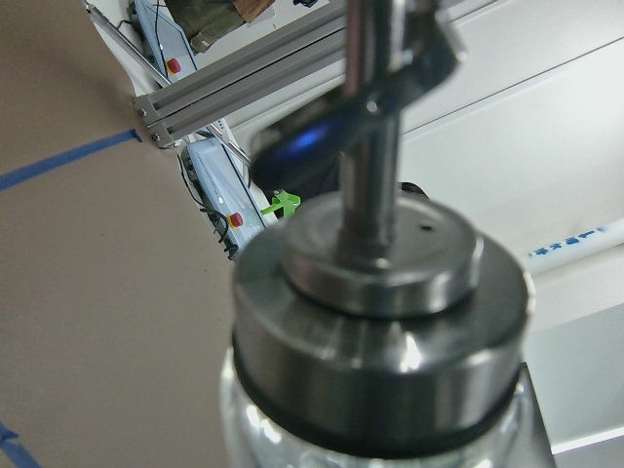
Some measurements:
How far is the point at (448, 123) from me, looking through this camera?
about 2.415 m
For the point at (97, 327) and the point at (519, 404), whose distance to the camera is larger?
the point at (97, 327)
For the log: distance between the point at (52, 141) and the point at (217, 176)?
about 0.559 m
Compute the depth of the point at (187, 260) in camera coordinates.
about 0.541 m
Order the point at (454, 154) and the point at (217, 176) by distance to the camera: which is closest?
the point at (217, 176)
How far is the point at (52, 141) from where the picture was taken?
about 0.396 m
